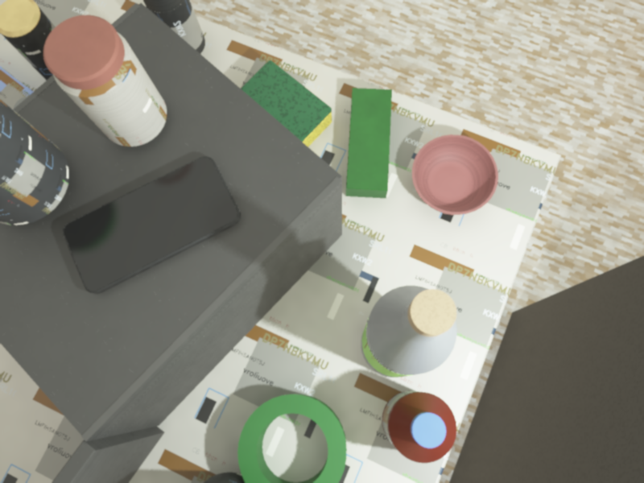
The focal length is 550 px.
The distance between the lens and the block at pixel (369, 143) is 68.7 centimetres.
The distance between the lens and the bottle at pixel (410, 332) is 39.7 centimetres.
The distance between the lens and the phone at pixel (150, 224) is 49.5 centimetres.
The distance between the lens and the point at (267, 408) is 59.5 centimetres.
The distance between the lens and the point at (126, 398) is 46.6 centimetres.
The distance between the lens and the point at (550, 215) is 165.7 centimetres.
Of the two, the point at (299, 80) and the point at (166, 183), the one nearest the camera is the point at (166, 183).
